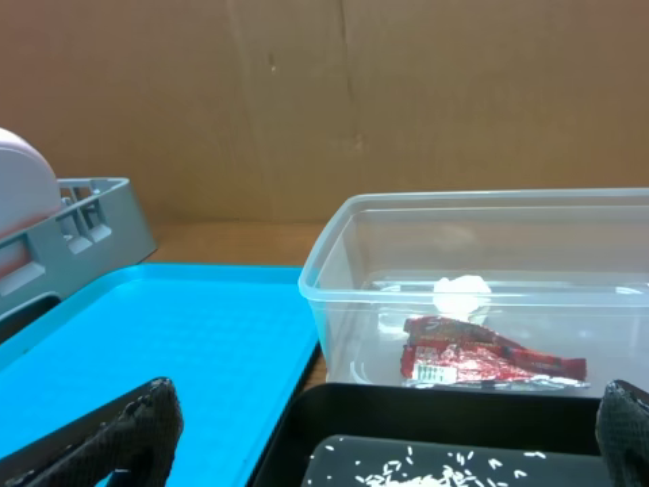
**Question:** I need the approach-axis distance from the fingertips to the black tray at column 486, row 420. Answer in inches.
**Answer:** About 5.4 inches.

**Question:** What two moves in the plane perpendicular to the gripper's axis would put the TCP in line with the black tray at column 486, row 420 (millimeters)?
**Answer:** Right 63 millimeters, down 150 millimeters.

